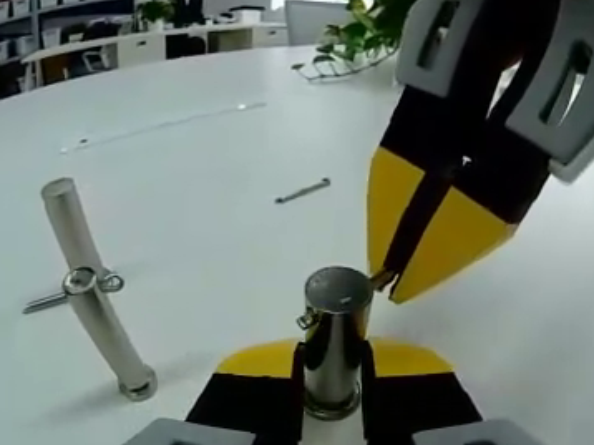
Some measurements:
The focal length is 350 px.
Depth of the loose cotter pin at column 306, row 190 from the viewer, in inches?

10.8 in

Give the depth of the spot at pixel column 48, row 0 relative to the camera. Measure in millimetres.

3227 mm

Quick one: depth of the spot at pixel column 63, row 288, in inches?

3.7 in

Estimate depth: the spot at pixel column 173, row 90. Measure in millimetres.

561 mm

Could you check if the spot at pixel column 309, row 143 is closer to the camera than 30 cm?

No

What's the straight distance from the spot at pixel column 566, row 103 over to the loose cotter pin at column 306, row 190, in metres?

0.213 m

